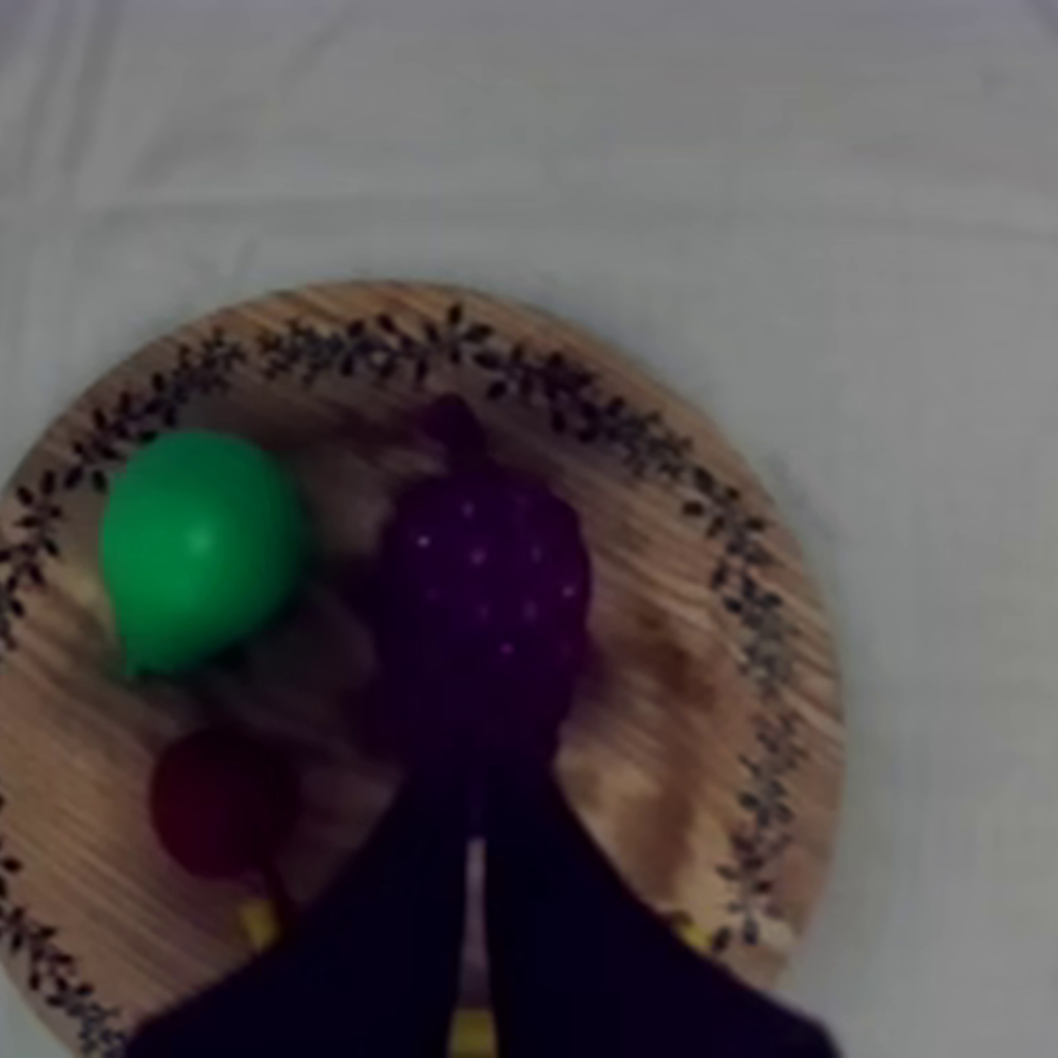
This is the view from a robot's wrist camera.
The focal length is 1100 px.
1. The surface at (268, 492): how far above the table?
Approximately 4.4 cm.
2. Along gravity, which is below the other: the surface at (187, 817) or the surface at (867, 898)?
The surface at (867, 898).
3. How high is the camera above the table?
Approximately 35.4 cm.
